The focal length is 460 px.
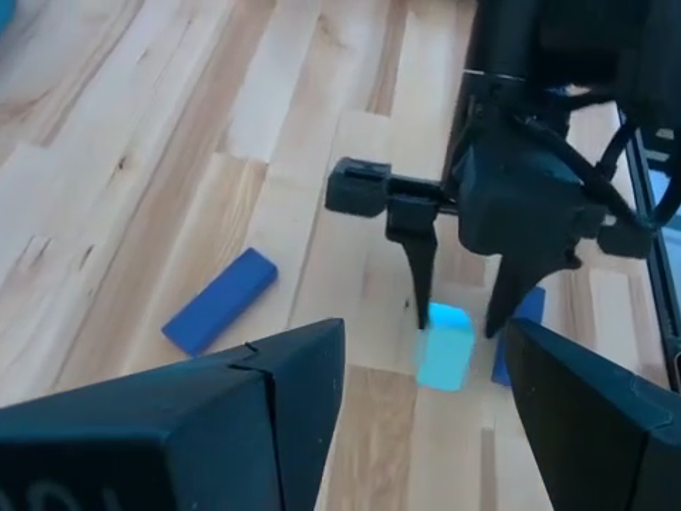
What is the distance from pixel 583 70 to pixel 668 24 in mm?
40

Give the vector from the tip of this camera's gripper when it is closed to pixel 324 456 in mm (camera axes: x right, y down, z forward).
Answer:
(-23, 18, -21)

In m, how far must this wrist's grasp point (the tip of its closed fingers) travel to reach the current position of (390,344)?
0.201

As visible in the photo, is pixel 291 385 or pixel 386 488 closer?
pixel 291 385

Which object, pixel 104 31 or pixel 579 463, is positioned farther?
pixel 104 31

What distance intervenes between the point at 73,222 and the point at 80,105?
0.109m

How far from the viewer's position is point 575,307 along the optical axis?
0.332 meters

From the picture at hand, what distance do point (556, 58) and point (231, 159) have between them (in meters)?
0.250

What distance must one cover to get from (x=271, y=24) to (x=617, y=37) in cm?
36.6

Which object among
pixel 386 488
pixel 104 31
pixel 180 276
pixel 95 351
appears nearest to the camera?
pixel 386 488

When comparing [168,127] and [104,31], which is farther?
[104,31]

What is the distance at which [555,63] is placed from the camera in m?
0.191

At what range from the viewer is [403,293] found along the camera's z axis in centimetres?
32.4

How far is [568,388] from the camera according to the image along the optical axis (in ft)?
0.239

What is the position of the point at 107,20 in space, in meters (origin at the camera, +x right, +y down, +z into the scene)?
(-0.205, -0.208, 0.427)

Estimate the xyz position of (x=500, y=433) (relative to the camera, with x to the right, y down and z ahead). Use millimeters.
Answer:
(102, 113, 282)

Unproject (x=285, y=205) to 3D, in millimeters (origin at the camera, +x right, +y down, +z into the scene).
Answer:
(-40, -38, 351)

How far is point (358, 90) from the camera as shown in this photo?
42.0cm

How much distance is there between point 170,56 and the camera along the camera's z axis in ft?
1.360

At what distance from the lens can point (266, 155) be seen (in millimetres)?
372

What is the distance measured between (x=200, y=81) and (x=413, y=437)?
0.331m

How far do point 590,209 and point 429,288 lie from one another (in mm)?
113

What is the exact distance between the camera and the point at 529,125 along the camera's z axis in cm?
21.2

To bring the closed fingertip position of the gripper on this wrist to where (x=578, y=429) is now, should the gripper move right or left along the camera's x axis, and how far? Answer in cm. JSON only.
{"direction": "right", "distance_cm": 1.8}

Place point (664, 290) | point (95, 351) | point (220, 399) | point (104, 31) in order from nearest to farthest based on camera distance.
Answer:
point (220, 399) < point (95, 351) < point (664, 290) < point (104, 31)

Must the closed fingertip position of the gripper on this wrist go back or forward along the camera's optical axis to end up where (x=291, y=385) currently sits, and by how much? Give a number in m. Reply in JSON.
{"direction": "back", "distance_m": 0.037}

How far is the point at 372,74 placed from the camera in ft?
1.417
